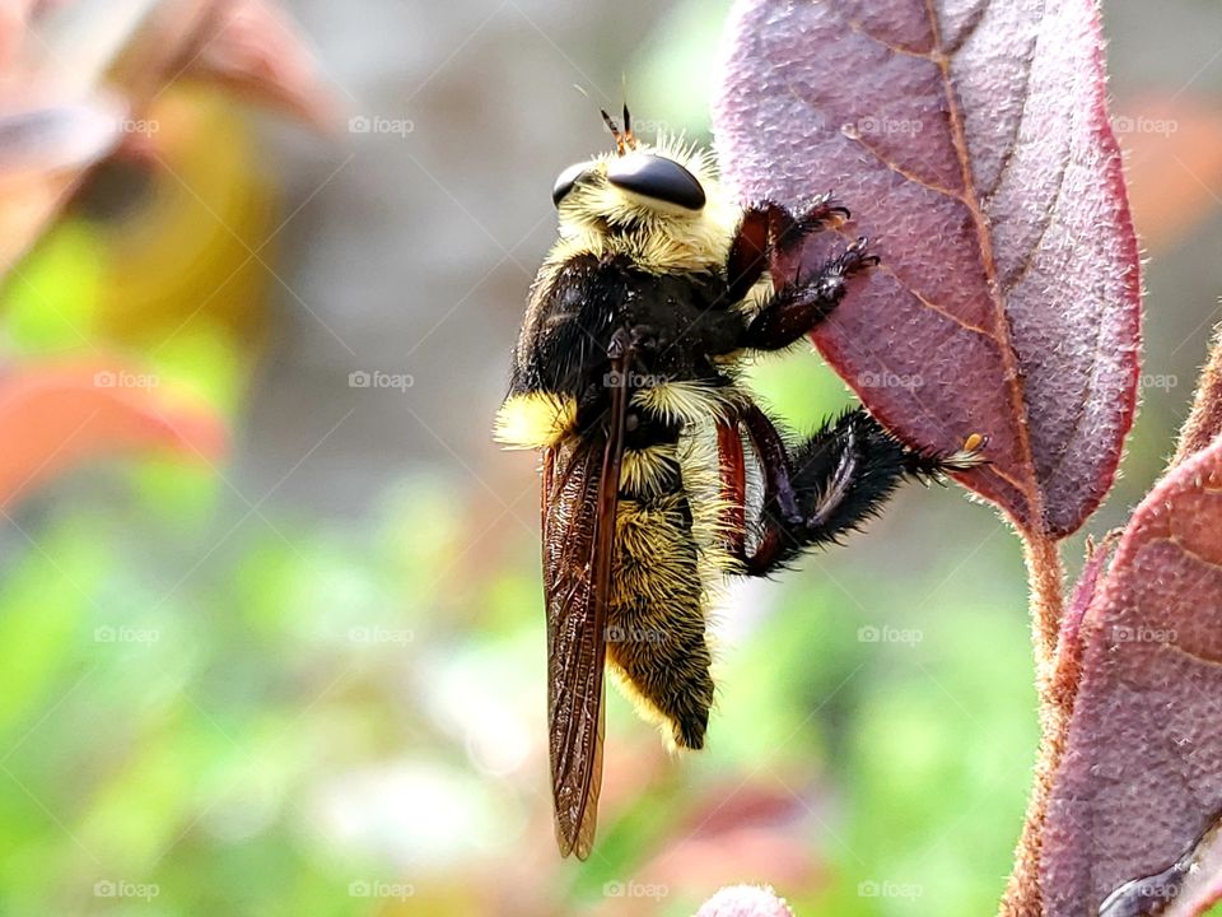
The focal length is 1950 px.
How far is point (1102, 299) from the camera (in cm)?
4.4
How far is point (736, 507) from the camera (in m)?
0.07
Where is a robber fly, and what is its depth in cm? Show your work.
Pixel: (670, 433)
Opposite edges: (583, 856), (705, 153)
Apparent span = sqrt((705 - 583)^2 + (856 - 153)^2) = 714 px
Actual span: about 2.4 cm
Depth = focal length * actual span / apparent span = 1950 * 2.4 / 714 = 6.6 cm
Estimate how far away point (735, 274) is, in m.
0.07
